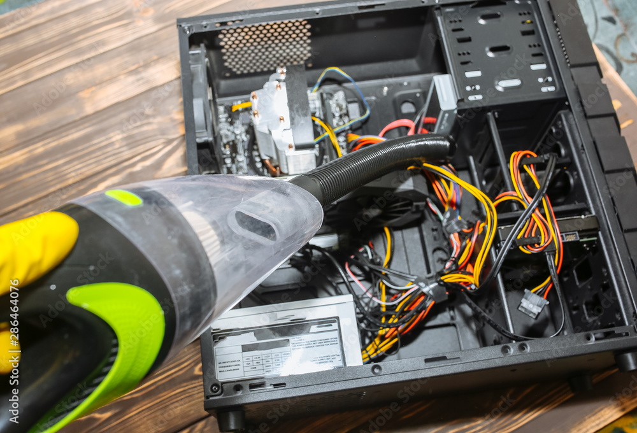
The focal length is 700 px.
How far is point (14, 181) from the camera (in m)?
0.883
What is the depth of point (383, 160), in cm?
67.1
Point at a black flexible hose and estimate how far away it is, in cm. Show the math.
Pixel: (371, 164)
Opposite edges: (301, 187), (450, 139)
Apparent size = √((450 - 301)² + (187 - 139)²) = 157 px
Actual size ≈ 14.8 cm
Distance from the camera = focal length · actual size / apparent size = 700 · 14.8 / 157 = 66.0 cm
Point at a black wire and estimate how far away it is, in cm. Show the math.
Pixel: (522, 222)
Opposite edges: (474, 291), (556, 157)
Apparent size = √((556 - 474)² + (291 - 157)²) = 157 px
Actual size ≈ 15.0 cm
Distance from the camera = focal length · actual size / apparent size = 700 · 15.0 / 157 = 66.9 cm
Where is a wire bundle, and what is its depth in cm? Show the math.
Pixel: (536, 219)
Opposite edges: (516, 151), (545, 298)
Apparent size = √((545 - 516)² + (298 - 151)²) = 150 px
Actual size ≈ 14.6 cm
Distance from the camera = focal length · actual size / apparent size = 700 · 14.6 / 150 = 68.1 cm
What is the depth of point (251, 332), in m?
0.672
